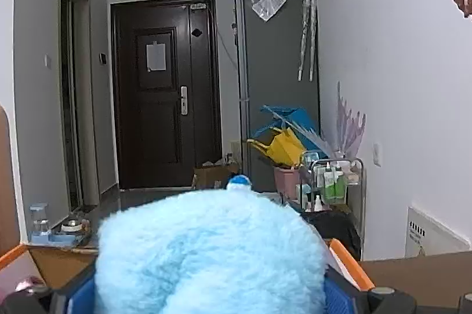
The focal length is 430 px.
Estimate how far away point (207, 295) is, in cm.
11.0
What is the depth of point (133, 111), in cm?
474.0
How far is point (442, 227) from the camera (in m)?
1.109
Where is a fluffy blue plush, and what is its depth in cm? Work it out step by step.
Location: (209, 287)
Endpoints: (96, 287), (323, 283)
Size in the image = sqrt((323 - 96)^2 + (287 - 283)^2) = 227 px
Real size ≈ 6.5 cm
Depth = focal length * real size / size in the image = 430 * 6.5 / 227 = 12.3 cm
